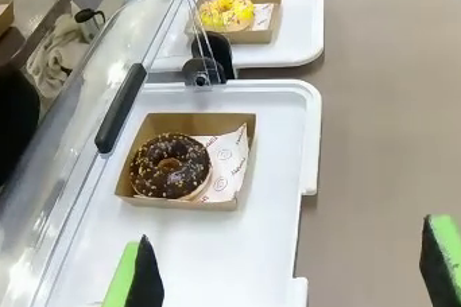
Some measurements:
**To grasp the chocolate donut near (169, 167), what opening width is needed? Reply in plain English.**
To grasp the chocolate donut near (169, 167), the gripper must open about 0.091m.

**What is the Euclidean distance between the cardboard tray near (157, 124) and the chocolate donut near (169, 167)? Reply in plain English.**
Taking depth into account, the cardboard tray near (157, 124) and the chocolate donut near (169, 167) are 0.084m apart.

**Camera-to-cardboard tray near (157, 124) range? Reply in plain English.**
Relative to the camera, the cardboard tray near (157, 124) sits at a depth of 0.606m.

**The chocolate donut near (169, 167) is how far from the camera? Reply in plain English.**
The z-distance from the camera to the chocolate donut near (169, 167) is 0.540m.

